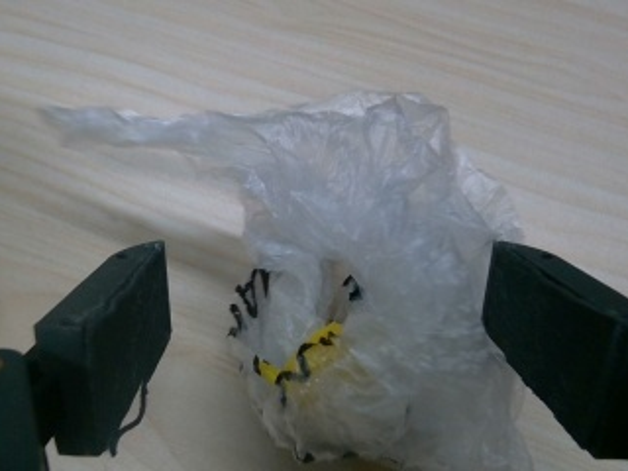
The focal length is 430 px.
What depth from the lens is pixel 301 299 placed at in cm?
9.3

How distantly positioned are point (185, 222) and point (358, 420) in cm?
9.6

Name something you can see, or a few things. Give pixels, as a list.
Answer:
- crumpled clear plastic wrapper (364, 285)

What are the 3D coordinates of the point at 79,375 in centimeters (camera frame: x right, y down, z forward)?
(-3.6, 2.1, 6.2)

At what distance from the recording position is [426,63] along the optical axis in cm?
18.9

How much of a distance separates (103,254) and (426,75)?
149 mm

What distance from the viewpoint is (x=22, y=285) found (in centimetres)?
13.8

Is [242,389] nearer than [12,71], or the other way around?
[242,389]

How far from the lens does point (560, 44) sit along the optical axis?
0.647 feet

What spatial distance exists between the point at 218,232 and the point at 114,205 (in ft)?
0.13

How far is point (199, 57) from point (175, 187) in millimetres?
66

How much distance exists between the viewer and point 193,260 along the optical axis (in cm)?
14.5

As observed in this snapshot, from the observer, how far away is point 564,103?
183 mm

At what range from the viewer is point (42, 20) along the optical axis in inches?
7.47

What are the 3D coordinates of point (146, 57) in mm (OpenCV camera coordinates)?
(-74, -78, 183)

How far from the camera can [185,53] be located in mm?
185

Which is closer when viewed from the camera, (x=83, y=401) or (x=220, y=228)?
(x=83, y=401)

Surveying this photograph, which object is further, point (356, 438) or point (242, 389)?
point (242, 389)
